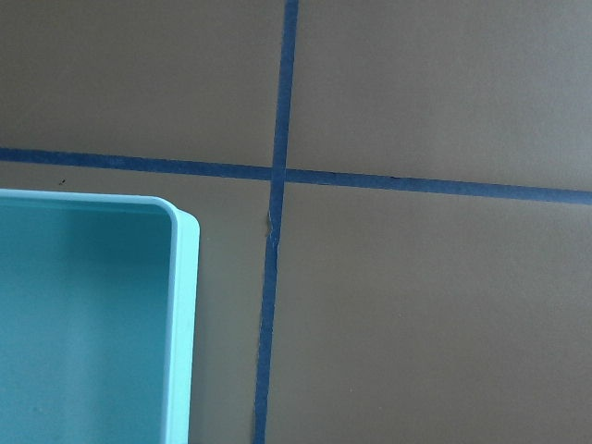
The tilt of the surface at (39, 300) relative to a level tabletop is 2°.
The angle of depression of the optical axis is 88°.
